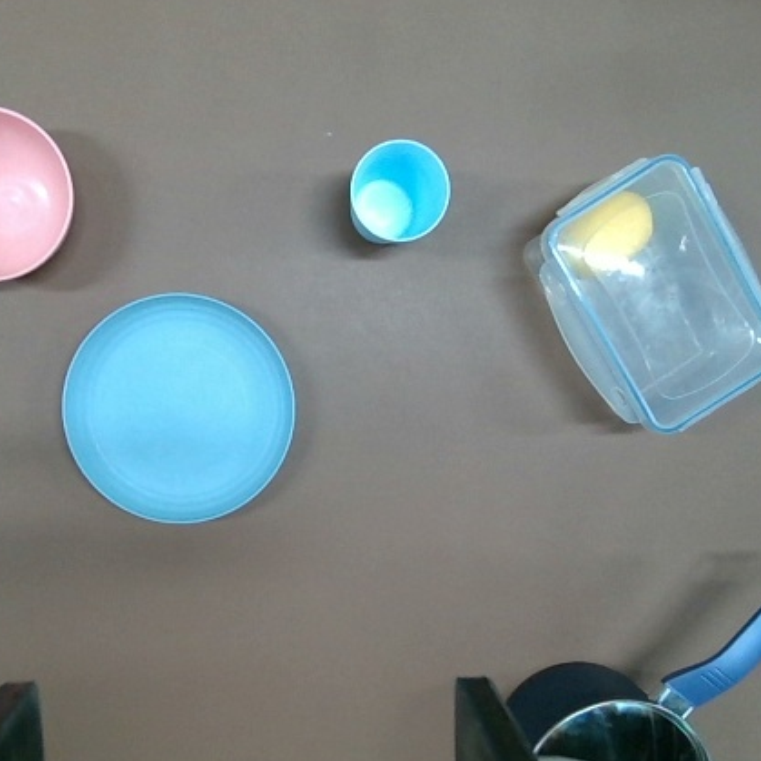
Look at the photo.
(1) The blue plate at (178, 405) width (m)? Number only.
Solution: 0.204
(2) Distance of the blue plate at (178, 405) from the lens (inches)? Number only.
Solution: 24.7
